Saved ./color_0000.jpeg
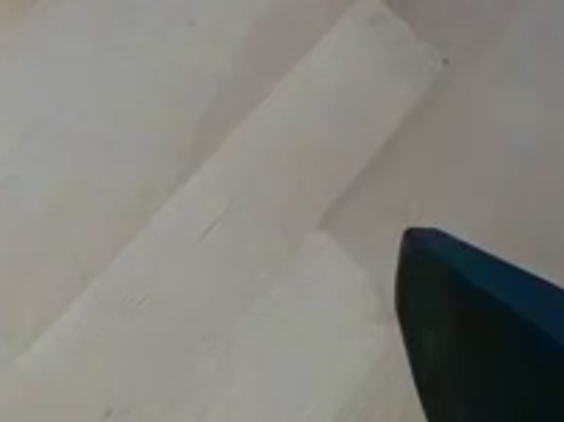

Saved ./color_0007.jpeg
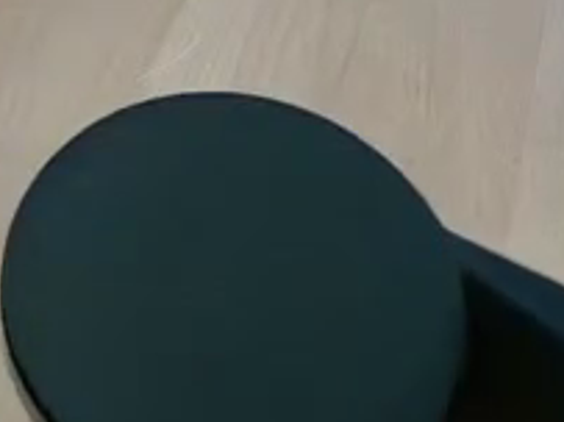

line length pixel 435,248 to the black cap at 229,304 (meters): 0.022
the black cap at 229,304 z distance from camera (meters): 0.088
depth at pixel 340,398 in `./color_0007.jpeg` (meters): 0.087
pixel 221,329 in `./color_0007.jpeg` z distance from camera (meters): 0.087
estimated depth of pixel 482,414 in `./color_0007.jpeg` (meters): 0.096
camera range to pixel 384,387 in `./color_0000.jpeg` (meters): 0.343
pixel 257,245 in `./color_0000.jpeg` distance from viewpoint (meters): 0.344
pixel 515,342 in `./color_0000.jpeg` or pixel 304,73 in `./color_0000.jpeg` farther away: pixel 304,73 in `./color_0000.jpeg`
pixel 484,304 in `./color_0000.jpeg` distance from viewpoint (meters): 0.092
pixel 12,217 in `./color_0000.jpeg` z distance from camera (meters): 0.317
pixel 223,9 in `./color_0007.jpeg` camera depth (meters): 0.243
